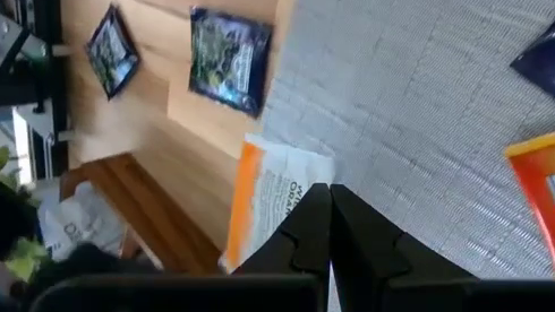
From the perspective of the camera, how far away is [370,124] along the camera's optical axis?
0.20m

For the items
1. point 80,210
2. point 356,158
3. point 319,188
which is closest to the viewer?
point 319,188

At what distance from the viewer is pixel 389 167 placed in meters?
0.20

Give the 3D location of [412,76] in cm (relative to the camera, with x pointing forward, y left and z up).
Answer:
(17.9, -6.8, 4.0)

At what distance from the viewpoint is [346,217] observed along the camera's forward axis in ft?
0.27

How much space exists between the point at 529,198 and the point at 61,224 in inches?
14.83

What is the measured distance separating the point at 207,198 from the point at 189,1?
0.16 metres

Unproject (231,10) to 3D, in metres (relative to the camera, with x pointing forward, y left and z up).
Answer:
(0.249, 0.031, 0.100)

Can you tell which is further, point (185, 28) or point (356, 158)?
point (185, 28)

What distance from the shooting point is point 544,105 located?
5.76 inches

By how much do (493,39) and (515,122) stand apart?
0.04 meters

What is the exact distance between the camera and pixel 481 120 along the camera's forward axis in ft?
0.54

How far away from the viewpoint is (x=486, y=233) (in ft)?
0.57

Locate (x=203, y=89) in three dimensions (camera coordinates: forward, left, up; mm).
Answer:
(286, 57, 52)

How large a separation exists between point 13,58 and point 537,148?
498mm

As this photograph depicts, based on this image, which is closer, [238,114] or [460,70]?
[460,70]

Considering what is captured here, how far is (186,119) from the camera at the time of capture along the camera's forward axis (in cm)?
31.3

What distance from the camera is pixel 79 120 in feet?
1.48

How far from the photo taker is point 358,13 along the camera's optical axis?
19.0 cm

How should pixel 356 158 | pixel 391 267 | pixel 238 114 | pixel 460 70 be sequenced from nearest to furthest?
pixel 391 267
pixel 460 70
pixel 356 158
pixel 238 114

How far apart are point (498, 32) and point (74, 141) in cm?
48.1

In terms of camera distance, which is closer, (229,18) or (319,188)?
(319,188)

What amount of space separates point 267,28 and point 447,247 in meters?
0.17
